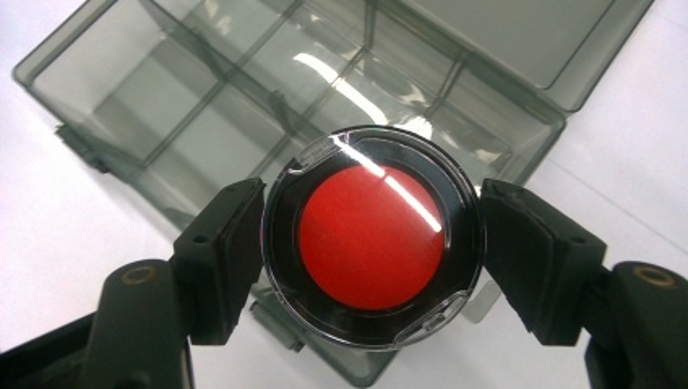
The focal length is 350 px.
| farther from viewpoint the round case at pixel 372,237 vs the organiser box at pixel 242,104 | organiser box |
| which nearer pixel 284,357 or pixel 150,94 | pixel 284,357 |
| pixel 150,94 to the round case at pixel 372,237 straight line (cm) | 16.6 |
